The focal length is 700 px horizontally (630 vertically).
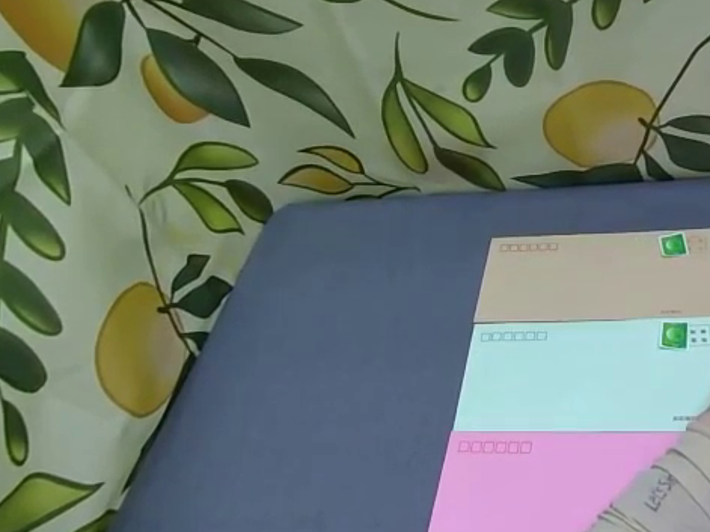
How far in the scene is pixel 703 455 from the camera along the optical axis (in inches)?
15.36

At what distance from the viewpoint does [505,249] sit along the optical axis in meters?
0.678

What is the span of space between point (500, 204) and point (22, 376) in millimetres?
423

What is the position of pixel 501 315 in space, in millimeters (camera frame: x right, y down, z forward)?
(130, 52, 633)

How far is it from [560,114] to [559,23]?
0.367 feet

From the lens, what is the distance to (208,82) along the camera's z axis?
2.347 feet

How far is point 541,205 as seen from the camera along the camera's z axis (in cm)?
70.4

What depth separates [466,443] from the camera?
1.853 feet

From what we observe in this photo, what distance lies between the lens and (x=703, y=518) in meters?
0.375

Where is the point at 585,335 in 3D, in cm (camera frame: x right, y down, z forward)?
(19.3, 6.9, 58.2)

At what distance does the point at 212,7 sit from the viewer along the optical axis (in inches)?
25.16

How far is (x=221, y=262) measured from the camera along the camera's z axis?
0.761 meters

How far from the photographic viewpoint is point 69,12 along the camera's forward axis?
591 mm

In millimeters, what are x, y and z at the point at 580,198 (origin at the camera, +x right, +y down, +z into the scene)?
(227, -76, 693)
